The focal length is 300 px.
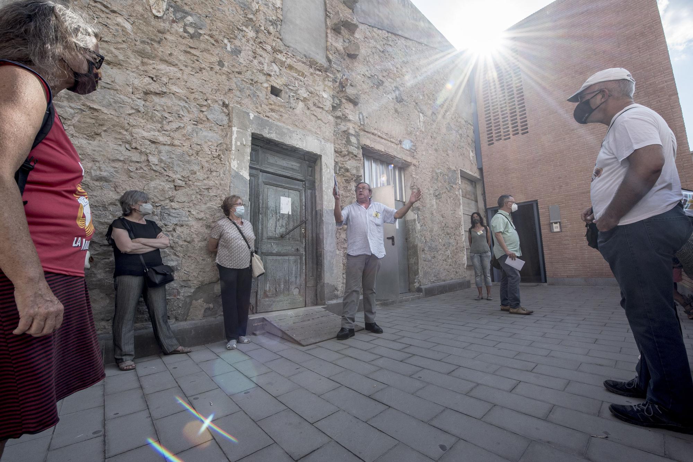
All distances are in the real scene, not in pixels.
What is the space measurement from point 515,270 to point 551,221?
5440 millimetres

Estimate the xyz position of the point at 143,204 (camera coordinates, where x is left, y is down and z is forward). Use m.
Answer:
(1.97, -0.26, 2.86)

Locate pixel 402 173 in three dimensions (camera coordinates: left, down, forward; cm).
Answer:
(-130, -134, 687)

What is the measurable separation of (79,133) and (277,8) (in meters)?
3.34

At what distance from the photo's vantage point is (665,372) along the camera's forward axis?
1.45 meters

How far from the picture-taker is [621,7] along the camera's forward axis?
7.70m

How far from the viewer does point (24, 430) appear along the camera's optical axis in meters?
0.79

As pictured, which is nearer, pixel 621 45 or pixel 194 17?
pixel 194 17

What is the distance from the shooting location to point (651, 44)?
728 cm

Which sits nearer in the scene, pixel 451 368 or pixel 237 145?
pixel 451 368

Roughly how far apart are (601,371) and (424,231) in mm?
4767

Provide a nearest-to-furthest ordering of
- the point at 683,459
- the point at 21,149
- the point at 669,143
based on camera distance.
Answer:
the point at 21,149 < the point at 683,459 < the point at 669,143

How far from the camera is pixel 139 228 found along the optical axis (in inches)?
110

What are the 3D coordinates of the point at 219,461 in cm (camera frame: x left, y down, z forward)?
(57, 104, 132)

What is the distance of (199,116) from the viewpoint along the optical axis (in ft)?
11.7

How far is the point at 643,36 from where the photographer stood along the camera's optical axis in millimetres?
7398

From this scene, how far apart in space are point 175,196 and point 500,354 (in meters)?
3.65

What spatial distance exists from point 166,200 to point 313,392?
2589 millimetres

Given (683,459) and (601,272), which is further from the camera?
(601,272)

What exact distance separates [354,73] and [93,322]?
5.84m

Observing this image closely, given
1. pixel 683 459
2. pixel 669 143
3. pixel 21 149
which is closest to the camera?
pixel 21 149

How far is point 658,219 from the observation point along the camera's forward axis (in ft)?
4.95

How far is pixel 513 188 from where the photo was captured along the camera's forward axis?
9312 mm
